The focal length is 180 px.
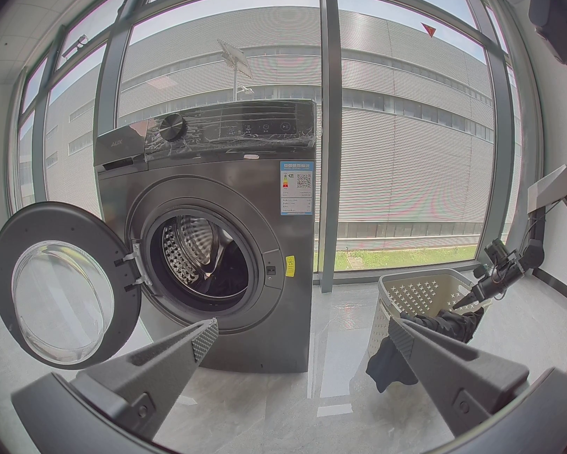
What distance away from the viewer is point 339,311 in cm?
88.3

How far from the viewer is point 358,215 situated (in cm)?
102.7

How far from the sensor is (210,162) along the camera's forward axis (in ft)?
1.156

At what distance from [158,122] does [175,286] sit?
0.460 m

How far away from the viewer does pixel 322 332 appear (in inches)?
29.71

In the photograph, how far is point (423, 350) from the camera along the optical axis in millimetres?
55

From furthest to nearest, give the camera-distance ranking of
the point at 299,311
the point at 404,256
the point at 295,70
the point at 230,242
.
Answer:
1. the point at 404,256
2. the point at 295,70
3. the point at 230,242
4. the point at 299,311

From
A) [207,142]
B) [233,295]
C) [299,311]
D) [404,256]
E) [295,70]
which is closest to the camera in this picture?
[207,142]

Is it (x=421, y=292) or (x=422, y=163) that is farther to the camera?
(x=422, y=163)

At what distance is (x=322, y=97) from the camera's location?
801 millimetres

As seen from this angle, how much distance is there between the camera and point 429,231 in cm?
105.8

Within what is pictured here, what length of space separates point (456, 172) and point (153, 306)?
178.5 cm

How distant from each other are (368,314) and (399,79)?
4.475 feet

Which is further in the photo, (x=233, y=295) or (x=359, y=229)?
(x=359, y=229)

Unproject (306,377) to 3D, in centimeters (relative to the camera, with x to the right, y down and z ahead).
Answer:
(7.5, 55.6, 54.6)

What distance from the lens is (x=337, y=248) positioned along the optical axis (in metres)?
1.107

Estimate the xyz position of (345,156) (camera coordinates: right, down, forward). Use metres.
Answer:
(0.338, -0.393, 0.929)

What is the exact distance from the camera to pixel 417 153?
894 mm

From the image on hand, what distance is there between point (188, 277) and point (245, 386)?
1.453ft

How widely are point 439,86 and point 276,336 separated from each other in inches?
64.11

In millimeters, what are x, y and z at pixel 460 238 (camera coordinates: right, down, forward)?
(1417, 88, 1061)

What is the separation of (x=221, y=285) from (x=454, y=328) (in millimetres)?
734

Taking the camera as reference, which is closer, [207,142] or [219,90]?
[207,142]
